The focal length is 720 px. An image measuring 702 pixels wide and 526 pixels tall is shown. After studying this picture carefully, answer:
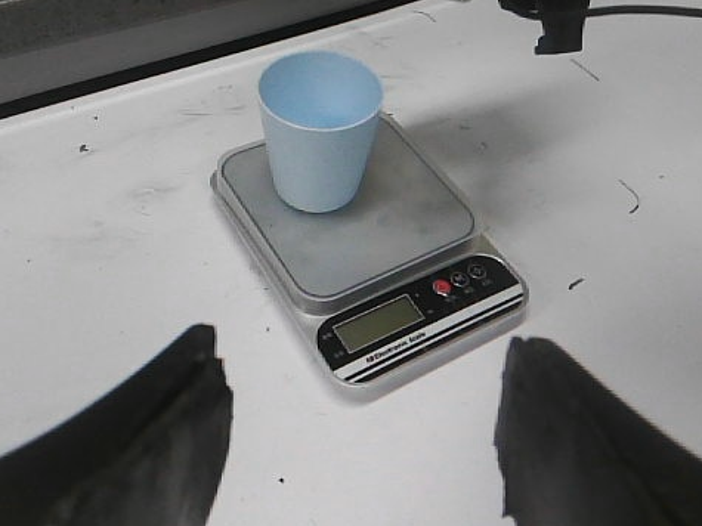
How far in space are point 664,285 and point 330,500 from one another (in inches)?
10.88

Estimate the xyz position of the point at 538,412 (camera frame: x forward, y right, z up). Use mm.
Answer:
(101, 26, -21)

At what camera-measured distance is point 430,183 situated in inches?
19.64

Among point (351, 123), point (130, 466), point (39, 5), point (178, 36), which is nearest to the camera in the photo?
point (130, 466)

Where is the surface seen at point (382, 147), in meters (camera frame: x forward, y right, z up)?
(0.519, 0.022, 0.084)

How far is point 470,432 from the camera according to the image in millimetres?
423

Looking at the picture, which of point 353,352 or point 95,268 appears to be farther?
point 95,268

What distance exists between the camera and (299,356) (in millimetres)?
448

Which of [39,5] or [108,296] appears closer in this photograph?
[108,296]

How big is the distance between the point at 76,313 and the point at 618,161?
42.4 centimetres

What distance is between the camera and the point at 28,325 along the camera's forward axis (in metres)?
0.451

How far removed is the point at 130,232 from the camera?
503 mm

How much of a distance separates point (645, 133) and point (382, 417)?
0.360 meters

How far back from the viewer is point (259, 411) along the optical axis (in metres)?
0.424

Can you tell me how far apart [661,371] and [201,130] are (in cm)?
37.7

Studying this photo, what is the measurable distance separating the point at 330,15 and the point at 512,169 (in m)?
0.245

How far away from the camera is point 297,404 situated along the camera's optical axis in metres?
0.428

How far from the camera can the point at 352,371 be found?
1.382 feet

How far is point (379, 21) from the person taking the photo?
0.696 meters

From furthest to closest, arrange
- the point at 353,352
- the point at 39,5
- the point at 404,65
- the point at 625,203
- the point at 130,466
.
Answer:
the point at 404,65
the point at 625,203
the point at 39,5
the point at 353,352
the point at 130,466

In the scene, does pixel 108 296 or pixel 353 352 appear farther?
pixel 108 296

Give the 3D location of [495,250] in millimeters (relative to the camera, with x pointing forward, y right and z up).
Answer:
(486, 98, 8)

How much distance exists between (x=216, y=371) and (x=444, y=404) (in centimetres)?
33.7
